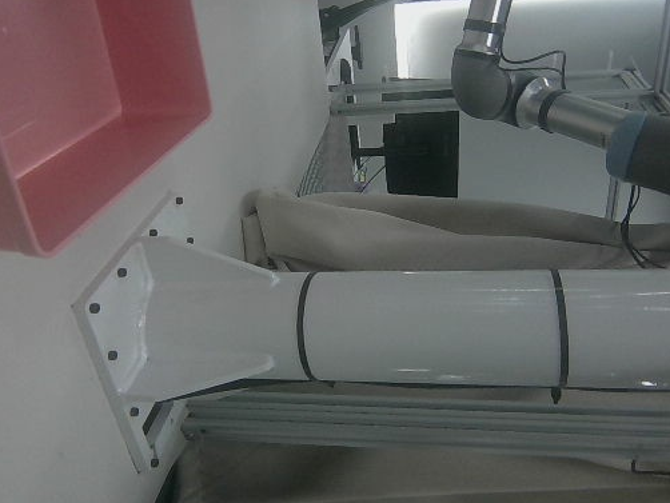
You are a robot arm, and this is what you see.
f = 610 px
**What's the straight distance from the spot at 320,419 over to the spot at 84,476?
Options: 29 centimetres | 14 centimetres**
29 centimetres

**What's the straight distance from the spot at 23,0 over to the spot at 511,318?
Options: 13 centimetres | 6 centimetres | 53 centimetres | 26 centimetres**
53 centimetres

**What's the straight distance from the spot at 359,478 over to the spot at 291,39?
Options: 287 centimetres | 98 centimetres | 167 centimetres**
98 centimetres

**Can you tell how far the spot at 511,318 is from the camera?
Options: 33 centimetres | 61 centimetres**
61 centimetres

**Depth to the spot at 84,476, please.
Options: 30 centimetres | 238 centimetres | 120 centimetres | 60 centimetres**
60 centimetres

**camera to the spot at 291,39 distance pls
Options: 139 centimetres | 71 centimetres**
139 centimetres

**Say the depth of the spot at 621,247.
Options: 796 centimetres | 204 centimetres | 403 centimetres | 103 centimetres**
103 centimetres

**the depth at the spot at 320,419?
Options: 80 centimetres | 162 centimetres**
80 centimetres

